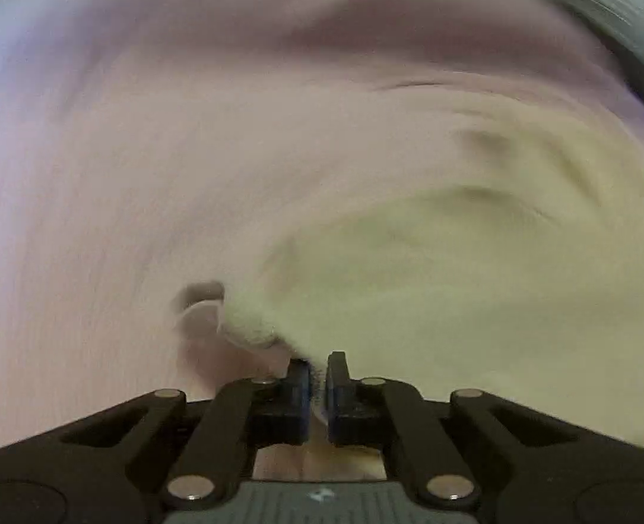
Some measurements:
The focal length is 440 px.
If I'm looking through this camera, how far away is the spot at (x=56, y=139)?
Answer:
around 27.9 centimeters
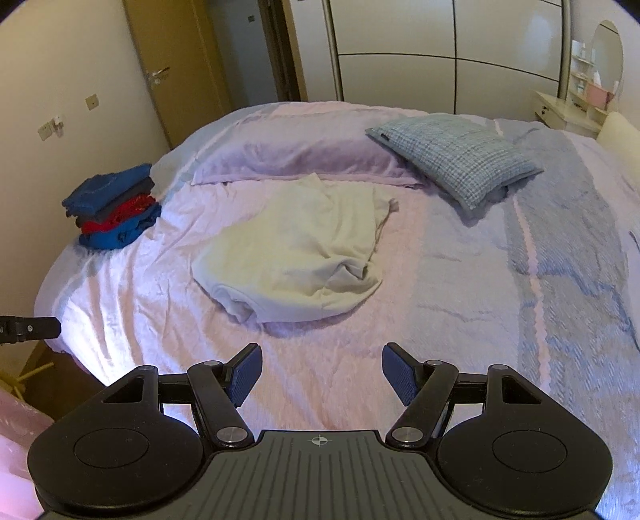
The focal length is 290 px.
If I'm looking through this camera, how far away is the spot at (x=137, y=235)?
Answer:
around 82.4 centimeters
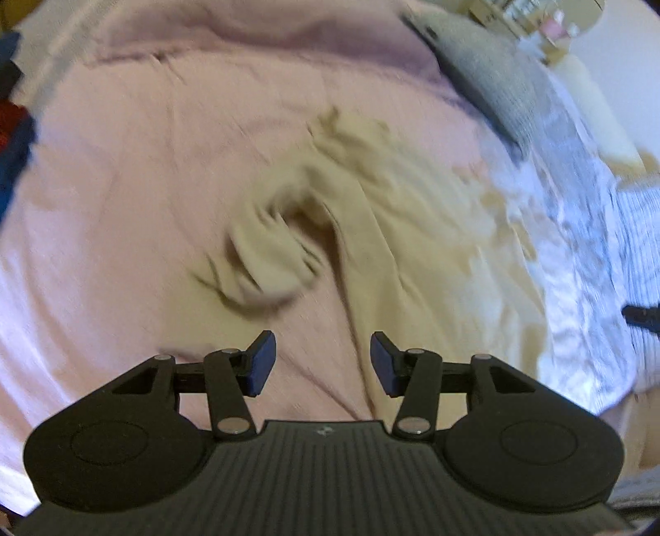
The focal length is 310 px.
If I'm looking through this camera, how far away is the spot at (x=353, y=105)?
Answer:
around 46.6 centimeters
